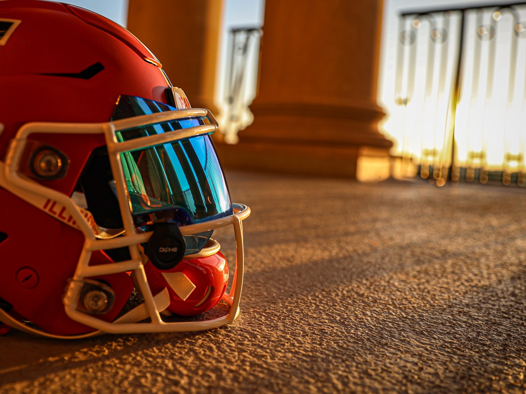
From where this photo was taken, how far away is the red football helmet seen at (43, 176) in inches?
That's 20.2 inches.
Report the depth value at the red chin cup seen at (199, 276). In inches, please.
Around 23.0 inches.
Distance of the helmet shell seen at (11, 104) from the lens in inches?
Maybe 20.5 inches.
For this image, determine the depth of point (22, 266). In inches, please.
About 21.0 inches from the camera.
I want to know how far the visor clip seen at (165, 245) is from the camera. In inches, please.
20.3 inches, roughly.
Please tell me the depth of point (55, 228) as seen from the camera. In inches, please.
20.7 inches or so.
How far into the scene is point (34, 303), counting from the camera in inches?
21.0 inches from the camera.
